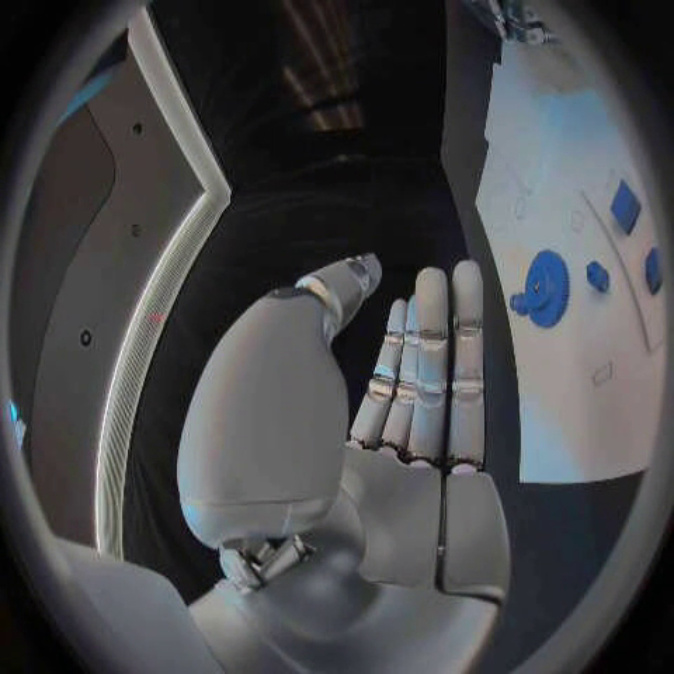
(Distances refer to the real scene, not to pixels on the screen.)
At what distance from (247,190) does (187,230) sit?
499 millimetres

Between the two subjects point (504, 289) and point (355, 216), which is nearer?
point (504, 289)

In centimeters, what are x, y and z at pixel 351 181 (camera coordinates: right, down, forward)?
(5.8, -56.7, 76.0)

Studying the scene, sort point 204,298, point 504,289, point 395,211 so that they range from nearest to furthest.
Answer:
point 504,289, point 395,211, point 204,298

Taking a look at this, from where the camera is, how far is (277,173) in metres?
1.037

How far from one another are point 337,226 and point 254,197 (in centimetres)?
78.2

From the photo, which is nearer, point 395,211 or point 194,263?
point 395,211

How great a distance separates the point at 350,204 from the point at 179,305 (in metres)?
1.053

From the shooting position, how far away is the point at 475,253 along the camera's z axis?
1.084 feet

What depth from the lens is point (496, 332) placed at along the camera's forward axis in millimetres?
242

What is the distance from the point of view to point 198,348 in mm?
707

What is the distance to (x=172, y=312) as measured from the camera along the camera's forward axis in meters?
0.889

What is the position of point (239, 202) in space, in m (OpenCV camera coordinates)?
(-0.712, -0.764, 1.120)

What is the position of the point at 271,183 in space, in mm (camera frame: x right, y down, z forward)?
(-451, -822, 1069)

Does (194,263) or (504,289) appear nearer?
(504,289)

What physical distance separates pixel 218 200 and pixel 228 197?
0.081 metres

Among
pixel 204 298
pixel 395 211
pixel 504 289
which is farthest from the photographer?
pixel 204 298

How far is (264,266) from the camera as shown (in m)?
0.757

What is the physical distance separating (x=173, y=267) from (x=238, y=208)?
1.764 feet

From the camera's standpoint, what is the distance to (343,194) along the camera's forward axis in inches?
29.47

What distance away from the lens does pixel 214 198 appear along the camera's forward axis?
109.3 centimetres

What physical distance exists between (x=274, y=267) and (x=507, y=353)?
0.771 m

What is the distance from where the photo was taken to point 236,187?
123.5 cm
